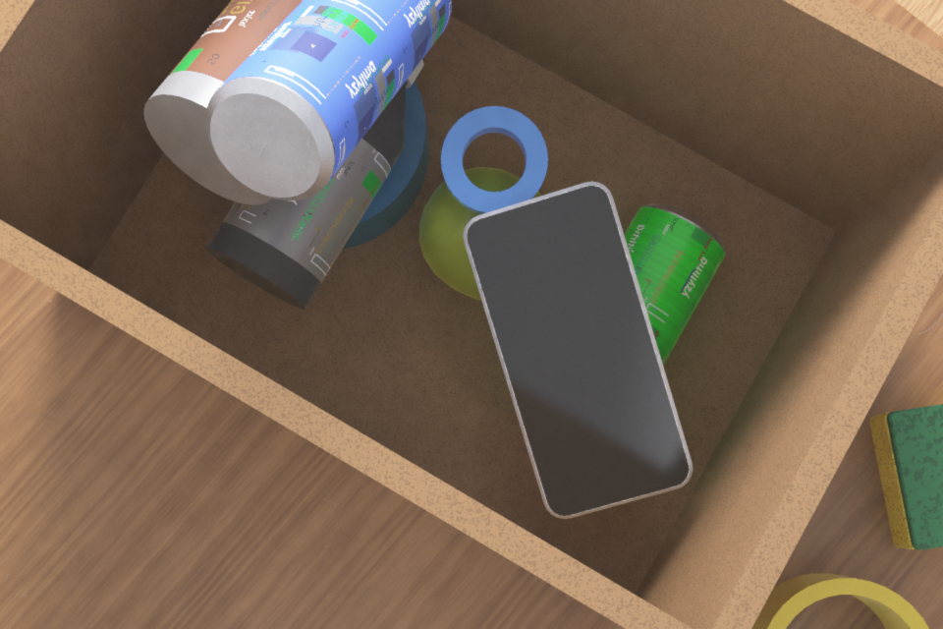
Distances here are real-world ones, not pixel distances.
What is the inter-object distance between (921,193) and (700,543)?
0.186 m

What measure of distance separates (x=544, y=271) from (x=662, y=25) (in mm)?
129

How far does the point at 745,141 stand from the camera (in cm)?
66.5

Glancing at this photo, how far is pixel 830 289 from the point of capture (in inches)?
24.72

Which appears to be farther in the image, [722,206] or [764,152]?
[722,206]

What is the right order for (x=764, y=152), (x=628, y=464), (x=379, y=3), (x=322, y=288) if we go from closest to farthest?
1. (x=379, y=3)
2. (x=628, y=464)
3. (x=764, y=152)
4. (x=322, y=288)

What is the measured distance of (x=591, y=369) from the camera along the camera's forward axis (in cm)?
61.5

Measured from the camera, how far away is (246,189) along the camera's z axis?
573 millimetres

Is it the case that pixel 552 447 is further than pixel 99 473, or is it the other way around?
pixel 99 473

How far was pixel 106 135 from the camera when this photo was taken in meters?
0.638

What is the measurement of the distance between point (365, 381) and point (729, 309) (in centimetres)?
20.8

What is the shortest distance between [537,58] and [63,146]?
0.270m

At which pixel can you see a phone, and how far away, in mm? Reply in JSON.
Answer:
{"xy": [578, 350], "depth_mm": 615}

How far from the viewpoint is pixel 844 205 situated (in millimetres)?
673

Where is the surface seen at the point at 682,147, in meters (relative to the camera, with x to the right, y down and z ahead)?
(0.121, -0.096, 0.722)

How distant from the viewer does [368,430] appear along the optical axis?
698mm

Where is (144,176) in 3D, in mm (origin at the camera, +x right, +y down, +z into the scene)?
(-186, -78, 715)

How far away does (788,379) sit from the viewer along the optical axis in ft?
1.975
